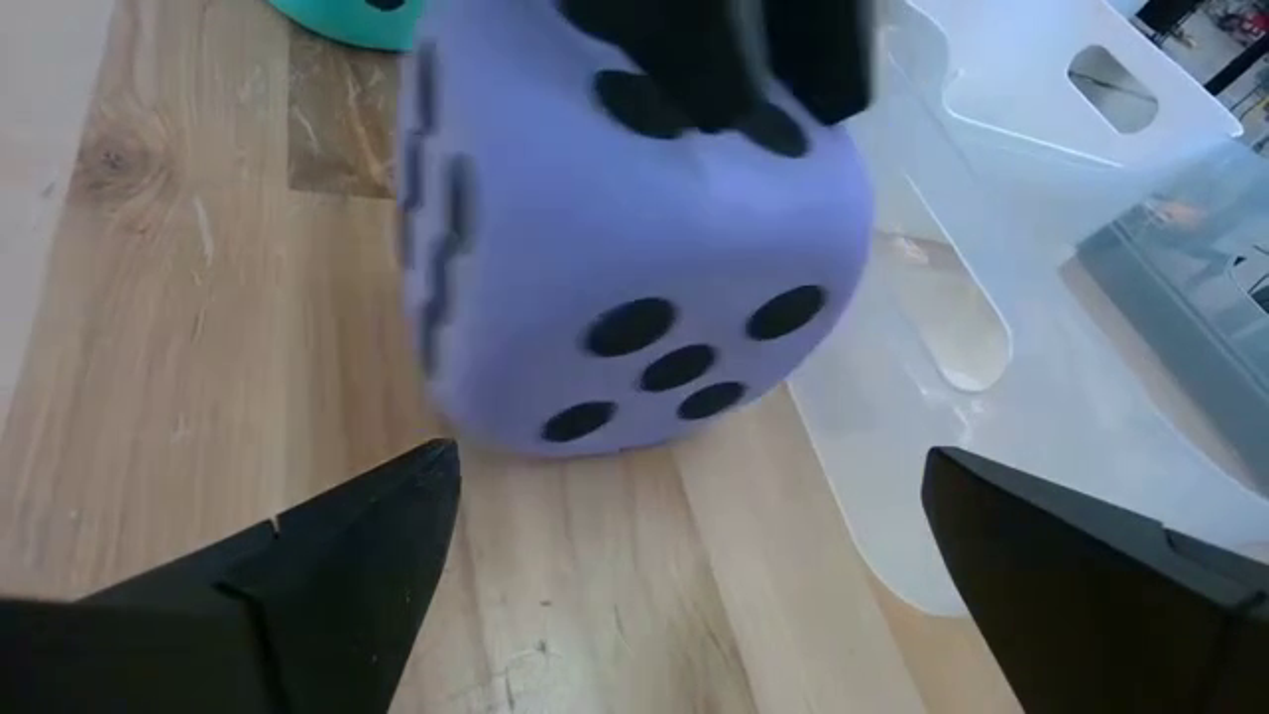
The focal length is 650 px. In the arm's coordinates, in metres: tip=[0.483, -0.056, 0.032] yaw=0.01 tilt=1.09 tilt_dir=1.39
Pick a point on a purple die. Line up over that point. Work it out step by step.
Purple die: pixel (637, 201)
Where the gripper would land: (612, 565)
Offset right in the image ≈ -0.023 m (measured parallel to the ground, though from here the point appears right of the landing spot)
Offset up in the image ≈ 0.022 m
Image right, in the arm's axes = (cos(yaw), sin(yaw)) = (cos(0.01), sin(0.01)) = (1.000, 0.010)
Image up, in the arm's axes = (-sin(yaw), cos(yaw)) = (-0.010, 1.000)
Move = offset right * image right + offset up * image up = -0.023 * (1.000, 0.010) + 0.022 * (-0.010, 1.000) = (-0.023, 0.022) m
Goal = tip + move = (0.483, -0.056) + (-0.023, 0.022) = (0.460, -0.034) m
Distance to move = sqrt((-0.023)^2 + 0.022^2) = 0.032 m
Lined up before moving (within 0.02 m)? 0.032 >= 0.02, so no
